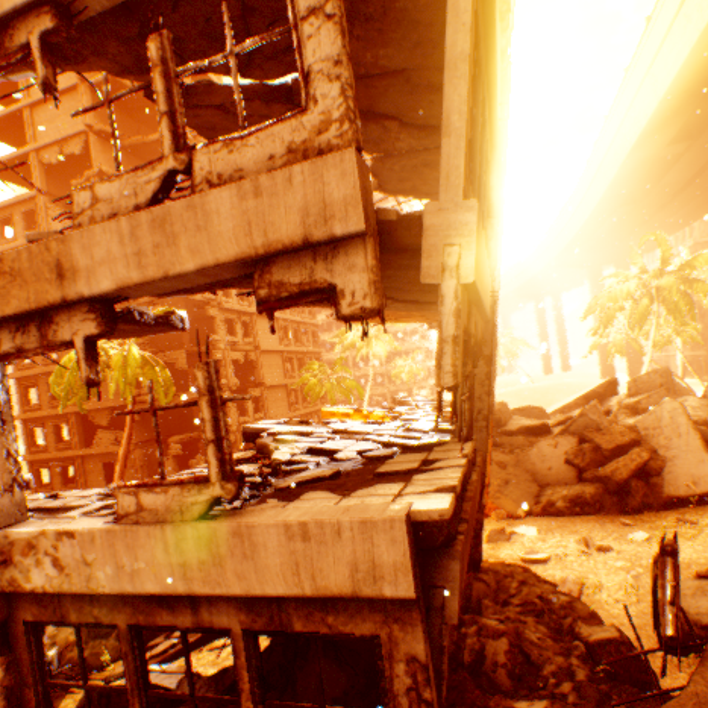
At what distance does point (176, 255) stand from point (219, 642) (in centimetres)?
724

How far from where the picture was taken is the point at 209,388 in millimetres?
4549

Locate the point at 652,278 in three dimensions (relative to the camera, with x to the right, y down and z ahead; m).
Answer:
(19.68, -4.85, 33.12)

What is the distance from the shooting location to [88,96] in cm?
3377

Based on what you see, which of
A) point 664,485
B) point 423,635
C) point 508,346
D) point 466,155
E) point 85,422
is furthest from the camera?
point 508,346

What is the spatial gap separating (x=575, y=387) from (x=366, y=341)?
1290 inches

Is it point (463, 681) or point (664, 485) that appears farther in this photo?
point (664, 485)

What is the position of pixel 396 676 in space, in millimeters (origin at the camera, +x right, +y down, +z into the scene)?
(365, 2790, 3990)

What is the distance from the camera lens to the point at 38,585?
5.01 m

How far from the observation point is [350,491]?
525 centimetres

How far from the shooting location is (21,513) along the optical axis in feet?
18.5

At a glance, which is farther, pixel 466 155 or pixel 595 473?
pixel 595 473

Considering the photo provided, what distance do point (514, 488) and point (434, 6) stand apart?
39.4ft

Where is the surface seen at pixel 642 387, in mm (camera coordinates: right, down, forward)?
(11566, 1424, 19826)

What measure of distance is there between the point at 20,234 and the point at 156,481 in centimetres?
3931

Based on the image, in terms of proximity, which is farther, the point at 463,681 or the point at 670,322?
the point at 670,322

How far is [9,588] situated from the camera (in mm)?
5138

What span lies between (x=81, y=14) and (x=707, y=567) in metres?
12.4

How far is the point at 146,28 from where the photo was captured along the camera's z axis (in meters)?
5.83

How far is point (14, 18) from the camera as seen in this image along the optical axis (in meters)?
5.18

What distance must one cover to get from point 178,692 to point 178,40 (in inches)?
292

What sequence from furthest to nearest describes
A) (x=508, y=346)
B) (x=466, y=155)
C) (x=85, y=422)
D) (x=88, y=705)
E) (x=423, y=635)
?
(x=508, y=346), (x=85, y=422), (x=88, y=705), (x=466, y=155), (x=423, y=635)

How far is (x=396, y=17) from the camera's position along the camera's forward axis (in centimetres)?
588
